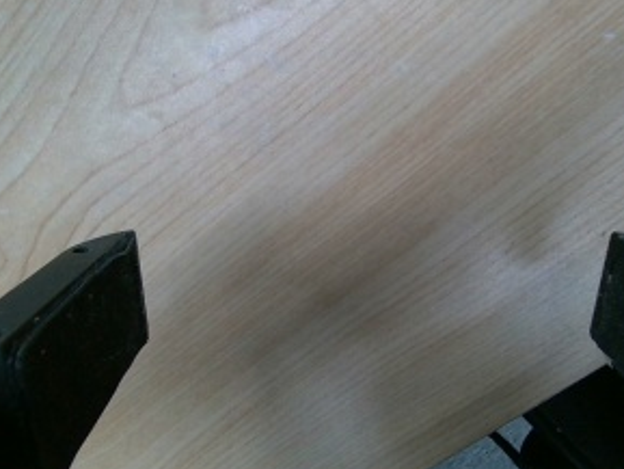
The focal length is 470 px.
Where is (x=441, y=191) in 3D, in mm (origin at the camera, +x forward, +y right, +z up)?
(113, 31, 10)

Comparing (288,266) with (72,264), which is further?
(288,266)

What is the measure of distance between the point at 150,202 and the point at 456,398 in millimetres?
99

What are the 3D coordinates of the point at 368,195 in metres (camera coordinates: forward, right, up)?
(0.116, 0.014, 0.010)

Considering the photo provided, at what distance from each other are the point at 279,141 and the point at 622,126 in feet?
0.258

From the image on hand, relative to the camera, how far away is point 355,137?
11.3 cm

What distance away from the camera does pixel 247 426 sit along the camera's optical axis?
141 mm

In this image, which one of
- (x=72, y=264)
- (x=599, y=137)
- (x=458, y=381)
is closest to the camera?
(x=72, y=264)

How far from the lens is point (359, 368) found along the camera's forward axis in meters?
0.130

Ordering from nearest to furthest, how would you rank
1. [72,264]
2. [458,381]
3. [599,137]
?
1. [72,264]
2. [599,137]
3. [458,381]

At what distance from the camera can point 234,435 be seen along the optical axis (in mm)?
142

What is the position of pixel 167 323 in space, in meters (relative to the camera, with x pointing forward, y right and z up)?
(0.134, -0.041, -0.025)

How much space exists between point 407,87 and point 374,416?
3.53 inches

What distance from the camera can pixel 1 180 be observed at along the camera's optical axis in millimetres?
128

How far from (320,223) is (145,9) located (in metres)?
0.065

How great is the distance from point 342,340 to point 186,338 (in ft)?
0.147

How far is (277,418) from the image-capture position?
0.454 ft

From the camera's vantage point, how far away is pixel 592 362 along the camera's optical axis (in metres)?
0.120

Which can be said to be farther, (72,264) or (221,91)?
(221,91)

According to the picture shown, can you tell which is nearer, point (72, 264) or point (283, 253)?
point (72, 264)

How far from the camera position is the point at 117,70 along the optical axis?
0.378 ft

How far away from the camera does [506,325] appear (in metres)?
0.121

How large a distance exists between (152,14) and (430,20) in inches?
2.53
